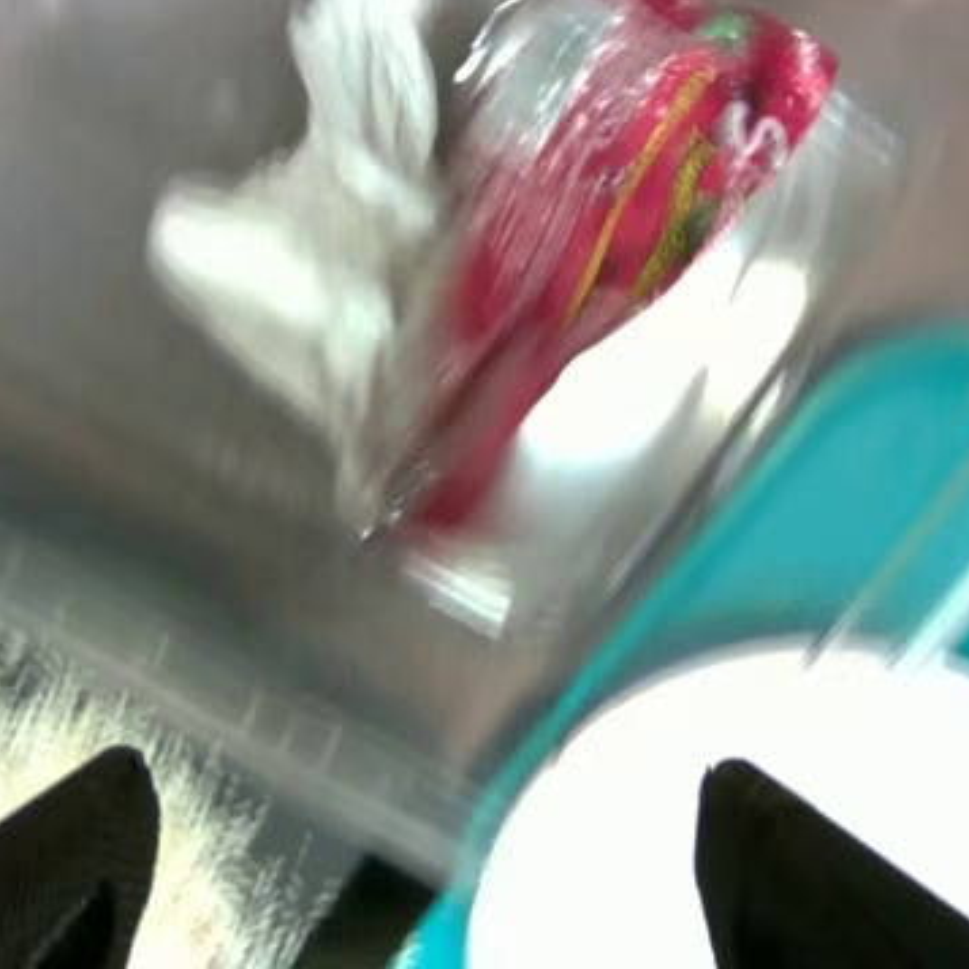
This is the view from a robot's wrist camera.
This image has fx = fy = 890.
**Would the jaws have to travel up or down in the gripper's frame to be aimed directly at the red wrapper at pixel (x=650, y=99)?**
Up

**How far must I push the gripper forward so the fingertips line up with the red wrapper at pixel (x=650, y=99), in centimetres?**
Approximately 13.1cm

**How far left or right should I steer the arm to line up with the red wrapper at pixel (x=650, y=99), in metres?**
Right: 0.046m

